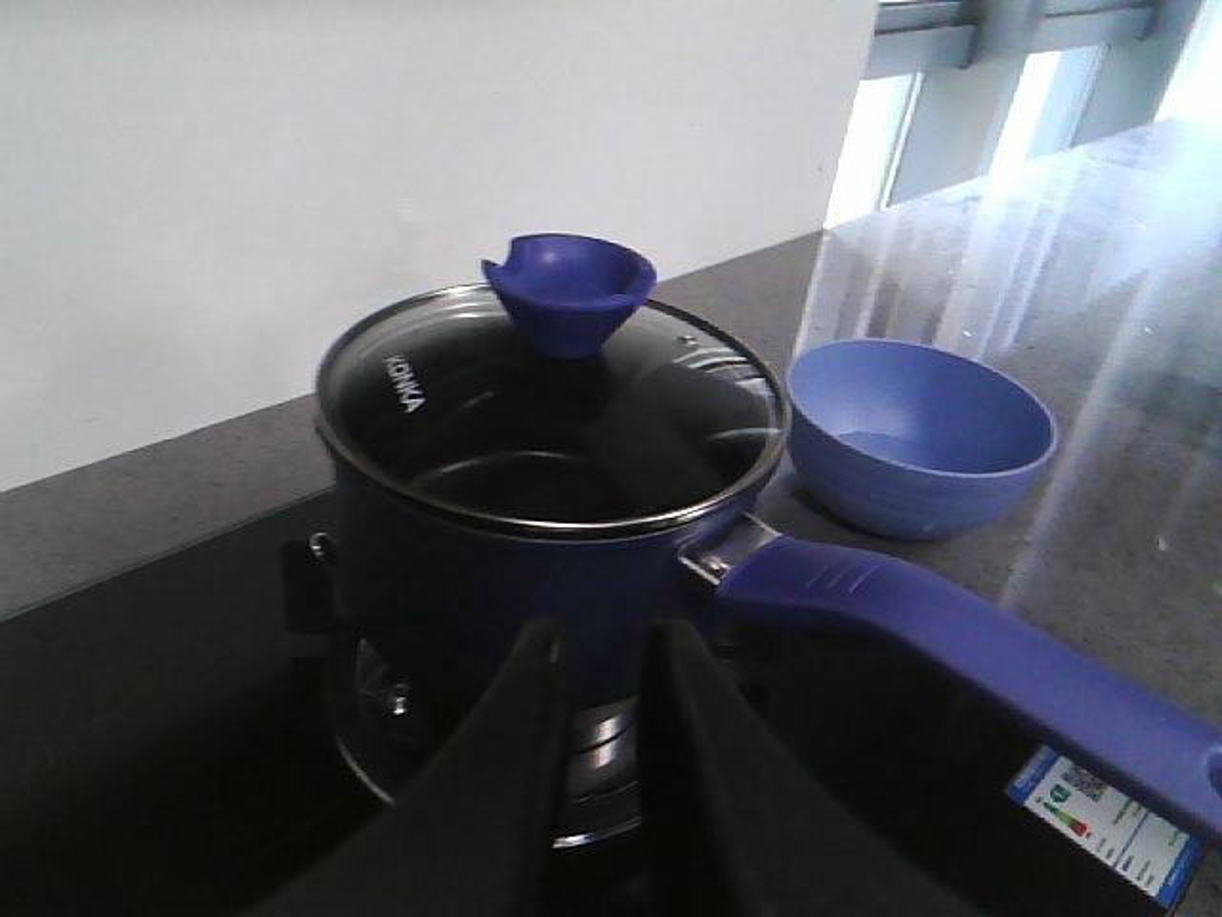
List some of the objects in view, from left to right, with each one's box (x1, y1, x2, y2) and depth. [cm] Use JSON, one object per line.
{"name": "dark blue cooking pot", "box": [319, 237, 1222, 844], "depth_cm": 33.8}
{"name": "blue plastic bowl", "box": [789, 338, 1058, 539], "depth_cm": 58.2}

